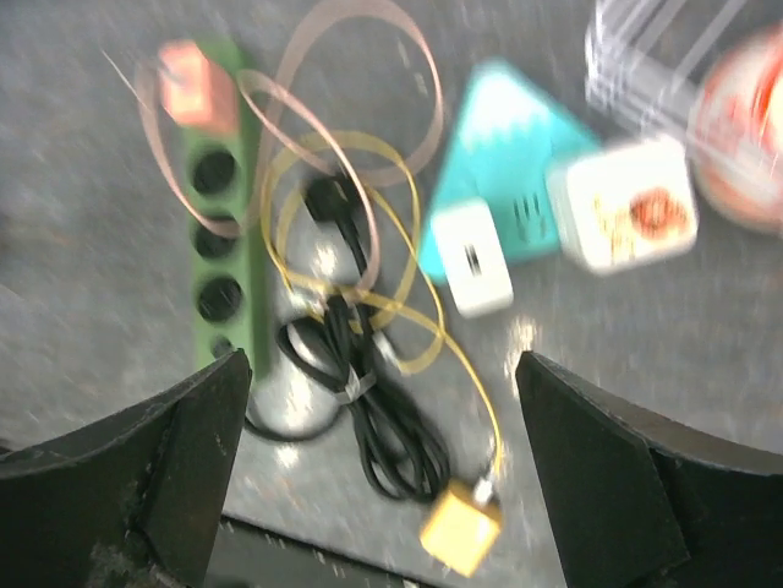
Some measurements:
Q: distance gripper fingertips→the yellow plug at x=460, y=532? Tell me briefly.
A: 22.8 cm from the fingertips.
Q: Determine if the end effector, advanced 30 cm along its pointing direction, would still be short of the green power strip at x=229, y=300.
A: No
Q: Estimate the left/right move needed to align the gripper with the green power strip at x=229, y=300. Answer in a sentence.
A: It comes to 11.0 cm to the left.
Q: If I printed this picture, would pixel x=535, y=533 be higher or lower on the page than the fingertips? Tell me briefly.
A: Pixel x=535, y=533 is lower in the picture.
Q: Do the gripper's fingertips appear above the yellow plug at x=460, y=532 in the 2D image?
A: Yes.
